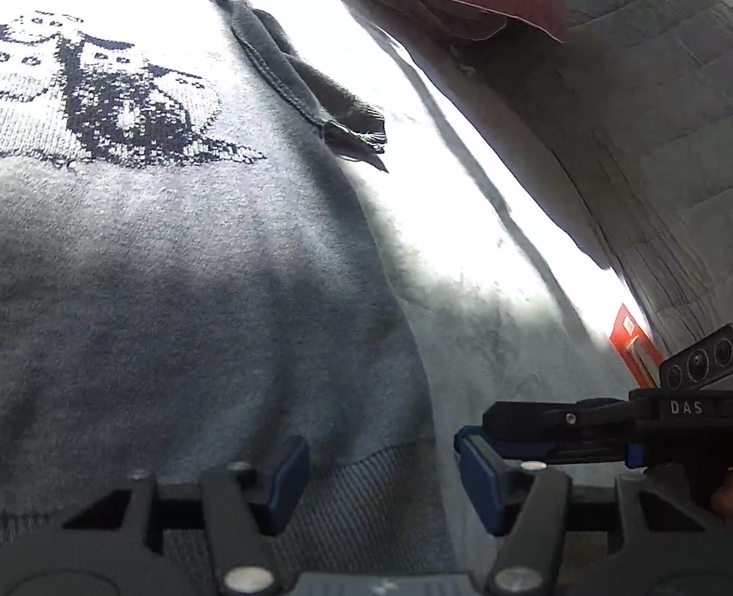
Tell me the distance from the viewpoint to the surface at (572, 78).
87.2 cm
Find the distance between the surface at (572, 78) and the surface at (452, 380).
89.2 cm
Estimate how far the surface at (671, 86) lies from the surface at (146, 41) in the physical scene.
94.1 cm
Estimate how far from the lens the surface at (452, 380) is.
29.1 cm
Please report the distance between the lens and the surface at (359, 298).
28.0 cm
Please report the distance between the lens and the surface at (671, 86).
72.8 cm
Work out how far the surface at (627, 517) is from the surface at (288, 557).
13.4 cm
